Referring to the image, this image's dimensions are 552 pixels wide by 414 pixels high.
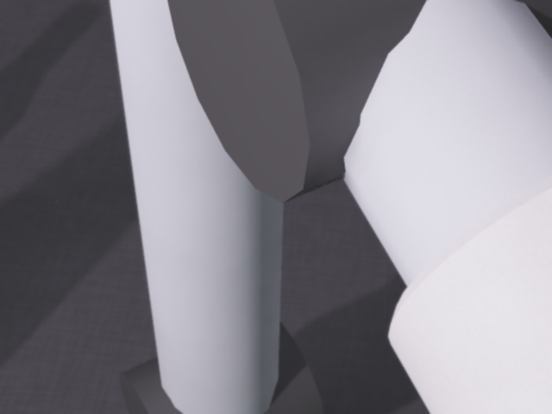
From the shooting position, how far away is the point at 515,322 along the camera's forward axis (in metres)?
0.182

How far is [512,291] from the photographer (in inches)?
7.21

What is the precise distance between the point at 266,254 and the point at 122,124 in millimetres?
473

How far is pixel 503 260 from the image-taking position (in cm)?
18.5

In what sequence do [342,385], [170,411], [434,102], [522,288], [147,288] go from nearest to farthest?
1. [522,288]
2. [434,102]
3. [170,411]
4. [342,385]
5. [147,288]

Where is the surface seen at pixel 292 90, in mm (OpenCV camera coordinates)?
(3, -23, 211)

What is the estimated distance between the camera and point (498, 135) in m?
0.201

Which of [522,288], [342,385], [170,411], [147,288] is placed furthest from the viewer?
[147,288]

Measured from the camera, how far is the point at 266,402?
0.484 metres

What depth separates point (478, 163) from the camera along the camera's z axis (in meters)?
0.201

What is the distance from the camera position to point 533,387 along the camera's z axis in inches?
7.06

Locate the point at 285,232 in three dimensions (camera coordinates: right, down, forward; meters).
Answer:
(0.006, 0.018, 0.758)

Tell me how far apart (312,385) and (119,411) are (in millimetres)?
198

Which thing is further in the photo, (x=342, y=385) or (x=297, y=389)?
(x=342, y=385)

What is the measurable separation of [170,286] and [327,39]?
0.212 meters

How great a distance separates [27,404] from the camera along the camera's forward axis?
662mm

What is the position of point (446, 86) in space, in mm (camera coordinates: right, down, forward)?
(33, -23, 208)

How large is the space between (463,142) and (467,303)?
33 mm

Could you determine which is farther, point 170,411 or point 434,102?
point 170,411

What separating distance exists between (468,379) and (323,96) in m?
0.062

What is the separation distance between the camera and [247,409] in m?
0.474

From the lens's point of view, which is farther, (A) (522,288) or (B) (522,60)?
(B) (522,60)

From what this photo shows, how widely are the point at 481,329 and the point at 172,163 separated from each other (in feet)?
0.578
